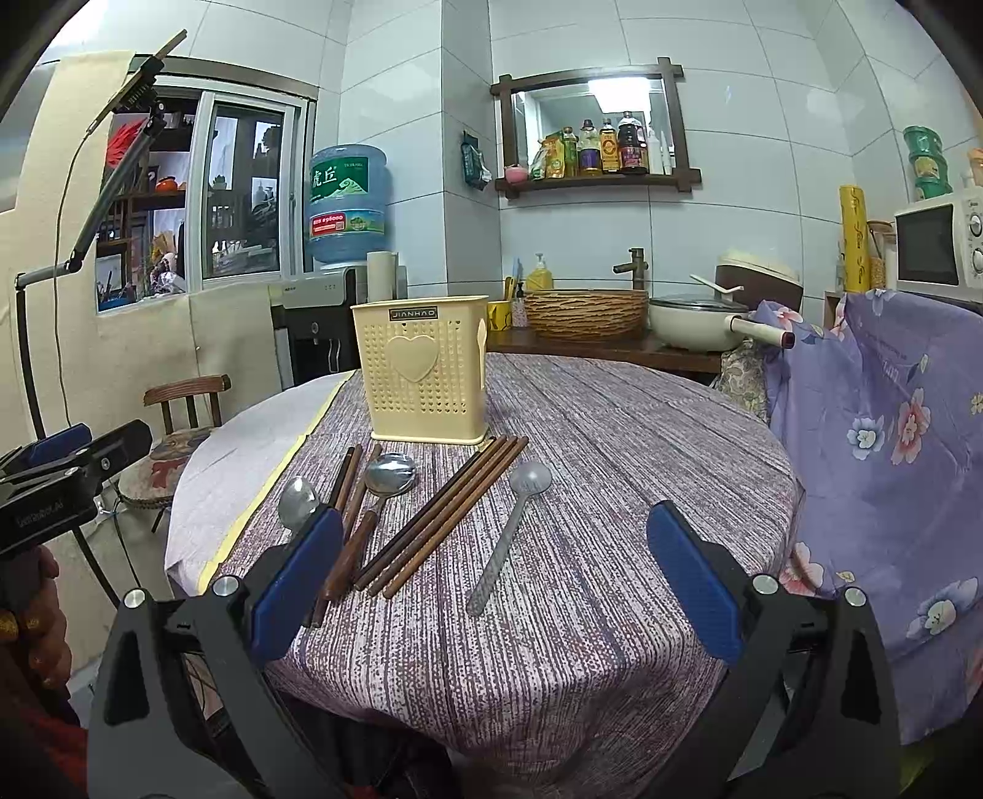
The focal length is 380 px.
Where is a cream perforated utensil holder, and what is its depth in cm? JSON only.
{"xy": [421, 351], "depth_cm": 38.0}
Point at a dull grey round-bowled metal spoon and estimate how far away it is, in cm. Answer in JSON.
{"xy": [298, 500], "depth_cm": 26.4}
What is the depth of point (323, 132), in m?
1.088
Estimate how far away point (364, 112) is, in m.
1.071
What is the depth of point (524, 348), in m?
1.013
